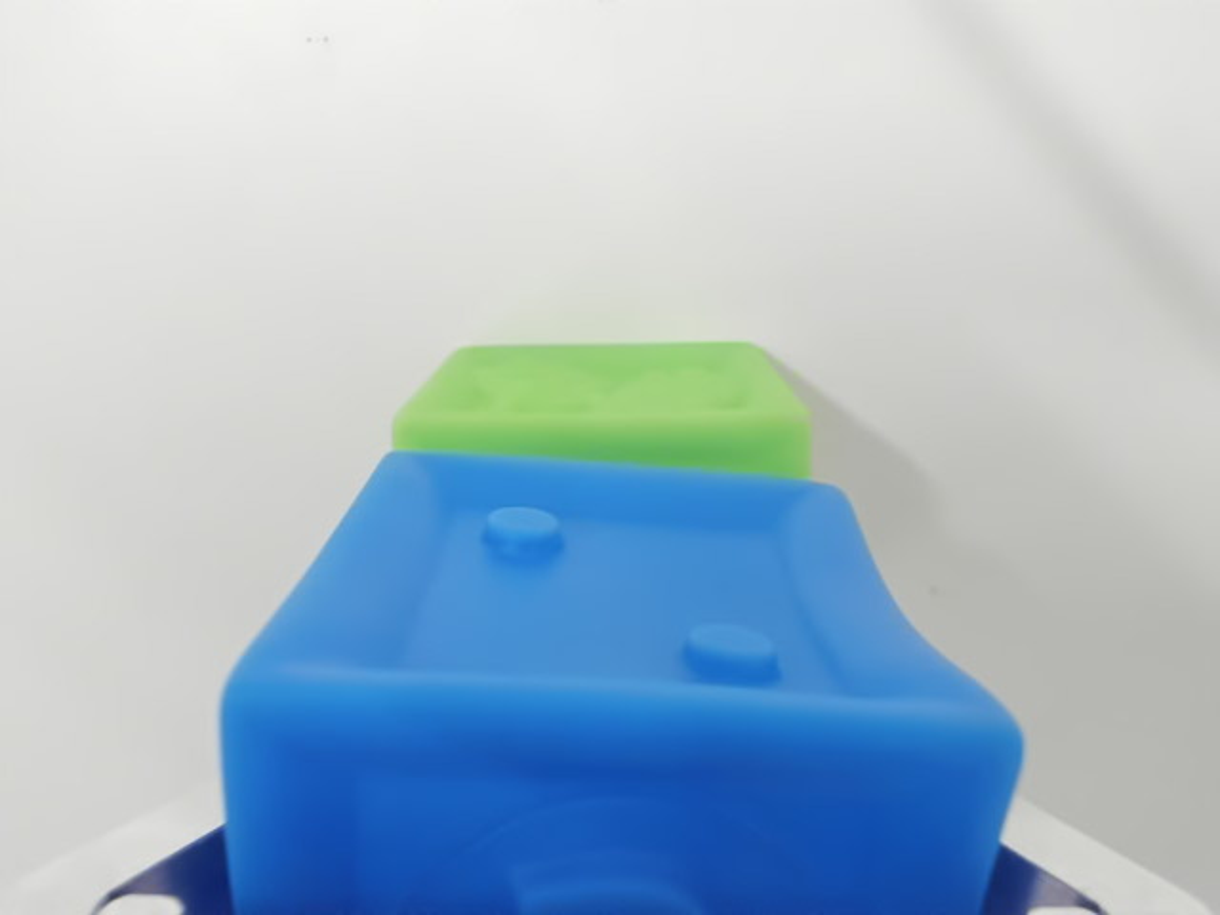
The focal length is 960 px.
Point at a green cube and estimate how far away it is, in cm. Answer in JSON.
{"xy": [668, 405], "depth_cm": 12.6}
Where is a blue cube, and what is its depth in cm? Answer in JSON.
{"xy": [612, 734], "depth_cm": 6.7}
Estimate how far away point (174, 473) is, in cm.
17.1
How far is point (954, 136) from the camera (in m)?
0.157
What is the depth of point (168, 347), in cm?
16.5
